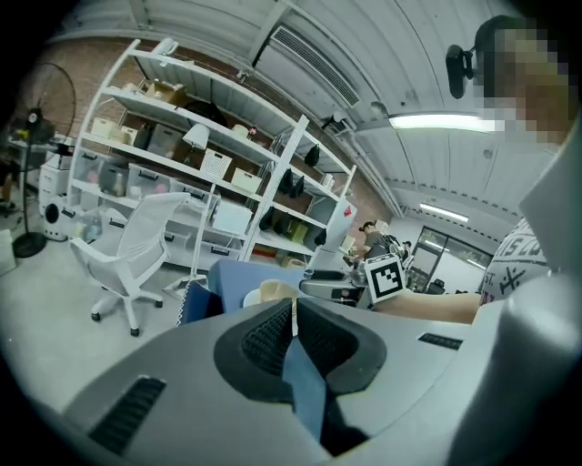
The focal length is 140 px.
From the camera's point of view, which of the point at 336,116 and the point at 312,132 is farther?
the point at 312,132

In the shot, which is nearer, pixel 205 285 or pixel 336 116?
pixel 205 285

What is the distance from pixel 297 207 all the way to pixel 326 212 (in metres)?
0.512

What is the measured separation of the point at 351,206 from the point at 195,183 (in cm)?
216.1

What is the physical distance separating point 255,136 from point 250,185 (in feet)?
3.118

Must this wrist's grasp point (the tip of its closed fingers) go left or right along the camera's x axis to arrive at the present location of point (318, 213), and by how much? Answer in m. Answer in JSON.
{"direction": "right", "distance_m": 0.409}

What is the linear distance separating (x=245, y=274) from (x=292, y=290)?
165mm

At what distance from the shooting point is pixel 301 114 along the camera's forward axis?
1.749 metres

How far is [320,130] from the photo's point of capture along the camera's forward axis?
6.553 feet

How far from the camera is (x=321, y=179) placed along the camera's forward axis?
2.312 meters

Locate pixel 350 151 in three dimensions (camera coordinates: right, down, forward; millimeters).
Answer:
(1060, -1445, 2186)

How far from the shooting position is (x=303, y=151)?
5.819 ft

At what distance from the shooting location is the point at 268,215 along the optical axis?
1.340 meters

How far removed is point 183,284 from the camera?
96.5cm

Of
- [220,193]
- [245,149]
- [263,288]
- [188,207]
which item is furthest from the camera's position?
[220,193]

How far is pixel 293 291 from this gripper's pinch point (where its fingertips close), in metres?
0.253

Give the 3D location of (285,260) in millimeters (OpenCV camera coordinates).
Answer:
(-112, 470, 2129)

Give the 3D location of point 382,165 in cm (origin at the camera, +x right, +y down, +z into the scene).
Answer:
(213.0, -155.7, 272.7)

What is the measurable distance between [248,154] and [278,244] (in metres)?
1.109

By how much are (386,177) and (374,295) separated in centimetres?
413.5

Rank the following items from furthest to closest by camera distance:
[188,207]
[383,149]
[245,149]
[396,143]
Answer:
[383,149]
[396,143]
[245,149]
[188,207]

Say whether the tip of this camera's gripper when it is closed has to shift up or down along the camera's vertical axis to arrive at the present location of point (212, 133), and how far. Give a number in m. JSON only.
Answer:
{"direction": "up", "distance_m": 0.973}

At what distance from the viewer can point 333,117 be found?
1431 mm

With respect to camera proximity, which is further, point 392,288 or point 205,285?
point 205,285

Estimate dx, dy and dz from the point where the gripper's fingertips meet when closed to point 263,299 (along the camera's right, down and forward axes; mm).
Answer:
(-71, 98, 169)

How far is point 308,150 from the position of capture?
66.22 inches

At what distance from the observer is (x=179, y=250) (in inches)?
42.44
